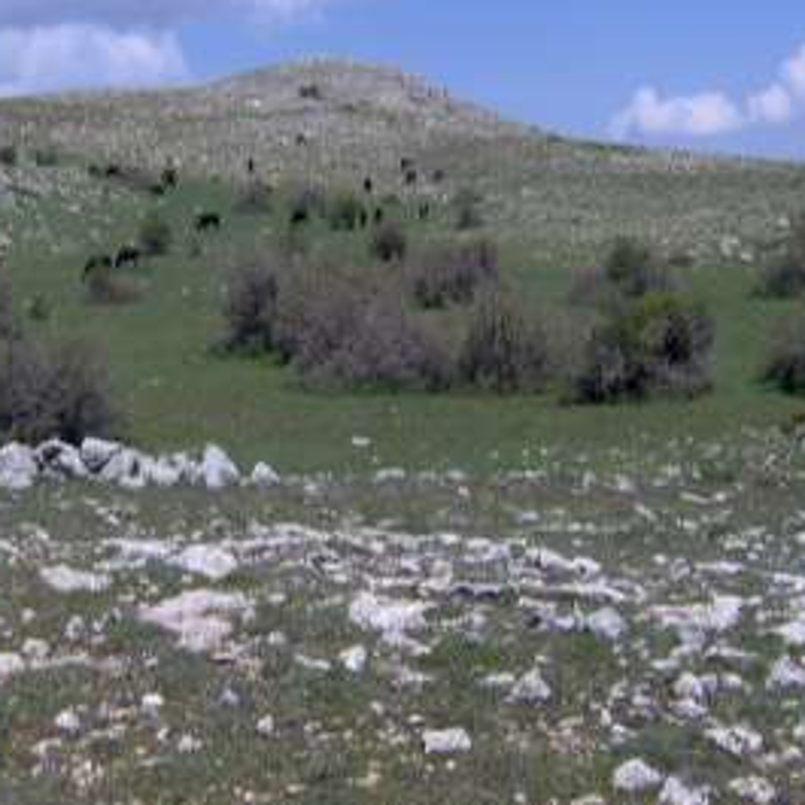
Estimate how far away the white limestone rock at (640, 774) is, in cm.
717.2
